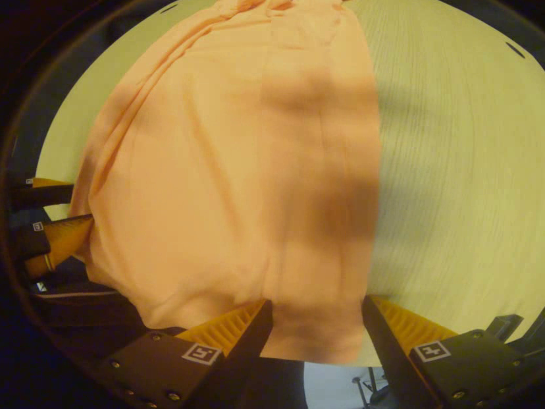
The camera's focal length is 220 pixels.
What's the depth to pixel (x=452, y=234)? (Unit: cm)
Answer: Pixel (x=452, y=234) lies at roughly 10.3 cm from the camera.
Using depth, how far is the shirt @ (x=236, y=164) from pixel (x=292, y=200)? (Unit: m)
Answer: The straight-line distance between the shirt @ (x=236, y=164) and pixel (x=292, y=200) is 0.046 m.
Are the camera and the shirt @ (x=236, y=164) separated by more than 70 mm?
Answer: yes
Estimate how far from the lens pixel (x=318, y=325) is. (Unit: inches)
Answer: In this image, the depth of pixel (x=318, y=325) is roughly 5.1 in.
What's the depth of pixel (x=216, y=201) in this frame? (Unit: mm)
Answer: In this image, the depth of pixel (x=216, y=201) is roughly 141 mm.
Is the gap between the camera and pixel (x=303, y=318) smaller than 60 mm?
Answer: no
